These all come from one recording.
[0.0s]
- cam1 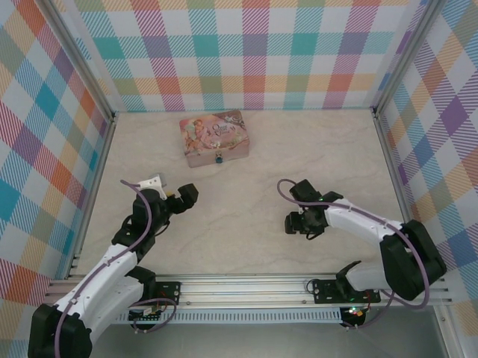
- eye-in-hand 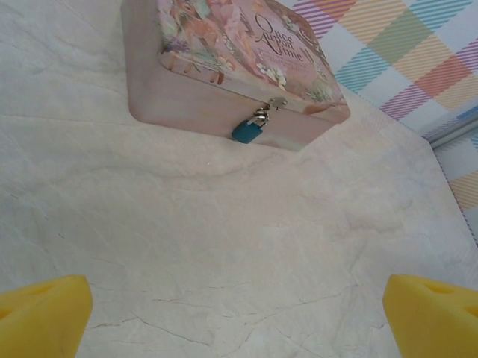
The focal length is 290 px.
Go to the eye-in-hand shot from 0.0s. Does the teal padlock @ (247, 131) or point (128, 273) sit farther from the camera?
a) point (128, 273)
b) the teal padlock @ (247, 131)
b)
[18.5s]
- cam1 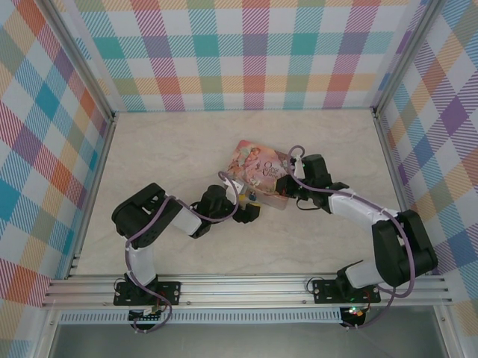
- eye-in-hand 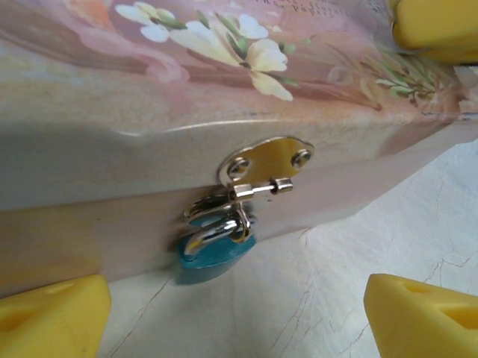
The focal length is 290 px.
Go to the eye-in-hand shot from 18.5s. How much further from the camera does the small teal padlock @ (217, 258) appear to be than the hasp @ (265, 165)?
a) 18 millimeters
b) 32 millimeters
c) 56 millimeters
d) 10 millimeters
b)
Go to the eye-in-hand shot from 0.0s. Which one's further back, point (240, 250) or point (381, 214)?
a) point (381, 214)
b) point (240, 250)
a)
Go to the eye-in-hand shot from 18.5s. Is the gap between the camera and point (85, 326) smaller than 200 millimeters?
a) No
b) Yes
b)
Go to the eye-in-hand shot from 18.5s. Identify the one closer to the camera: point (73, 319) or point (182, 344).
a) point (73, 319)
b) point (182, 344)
a)
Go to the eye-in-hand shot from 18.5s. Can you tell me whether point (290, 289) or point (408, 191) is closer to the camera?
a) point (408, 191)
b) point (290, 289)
b)
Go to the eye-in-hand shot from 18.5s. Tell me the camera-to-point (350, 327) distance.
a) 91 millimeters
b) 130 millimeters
b)
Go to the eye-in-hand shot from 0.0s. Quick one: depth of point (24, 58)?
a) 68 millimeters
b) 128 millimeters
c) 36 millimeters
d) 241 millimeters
d)
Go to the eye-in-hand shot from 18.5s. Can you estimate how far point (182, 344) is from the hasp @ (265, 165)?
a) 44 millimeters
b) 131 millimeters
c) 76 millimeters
c)
